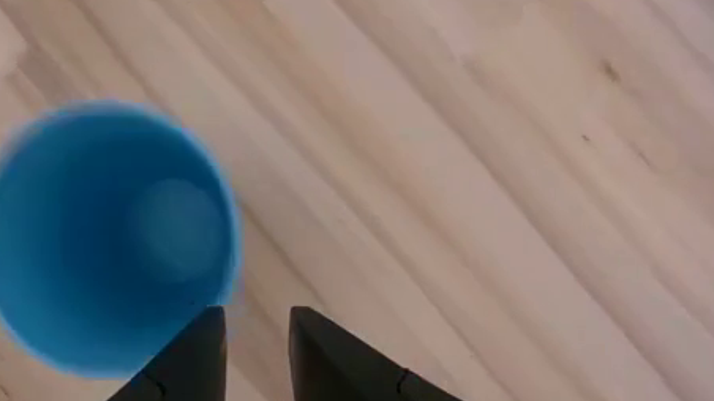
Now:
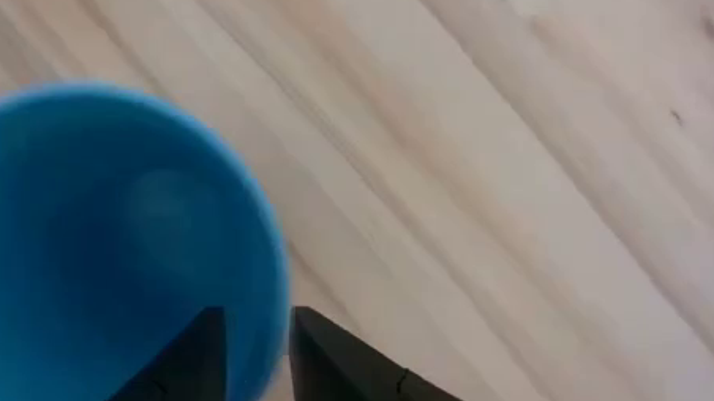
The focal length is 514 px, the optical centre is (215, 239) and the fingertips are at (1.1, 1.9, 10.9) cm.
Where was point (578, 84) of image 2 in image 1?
[506, 113]
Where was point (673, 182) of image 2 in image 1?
[589, 195]
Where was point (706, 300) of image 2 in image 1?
[623, 297]
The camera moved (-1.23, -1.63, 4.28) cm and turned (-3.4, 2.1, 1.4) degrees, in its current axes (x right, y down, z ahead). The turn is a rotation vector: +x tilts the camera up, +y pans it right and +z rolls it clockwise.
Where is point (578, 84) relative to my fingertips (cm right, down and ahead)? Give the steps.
Same point in image 1: (506, 113)
Lens distortion: small
With the camera's turn undone = (506, 113) rotated by (3.4, -2.1, -1.4) degrees = (483, 76)
Disparity in x = 483 - 578 = -95 px
Pixels from centre = 483 - 215 = 268 px
Depth = (focal length · move right - pixels from centre · move ahead) / disparity = (514 · (-1.23) - 268 · 4.28) / (-95) = (-632.22 - 1147.04) / (-95) = -1779.26 / (-95) = 18.7 cm
Right of the camera ≈ 13.4 cm
Down from the camera ≈ -5.7 cm
Offset = (right, down, depth) - fingertips = (13.4, -5.7, 18.7) - (1.1, 1.9, 10.9) = (12.3, -7.6, 7.8) cm
Between the fingers? no
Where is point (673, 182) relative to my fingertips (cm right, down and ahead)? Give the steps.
Same point in image 1: (589, 195)
Lens distortion: small
With the camera's turn undone = (589, 195) rotated by (3.4, -2.1, -1.4) degrees = (562, 157)
Disparity in x = 562 - 673 = -111 px
Pixels from centre = 562 - 215 = 347 px
Depth = (focal length · move right - pixels from centre · move ahead) / disparity = (514 · (-1.23) - 347 · 4.28) / (-111) = (-632.22 - 1485.16) / (-111) = -2117.38 / (-111) = 19.1 cm
Right of the camera ≈ 17.3 cm
Down from the camera ≈ -2.1 cm
Offset = (right, down, depth) - fingertips = (17.3, -2.1, 19.1) - (1.1, 1.9, 10.9) = (16.2, -4.0, 8.2) cm
Between the fingers? no
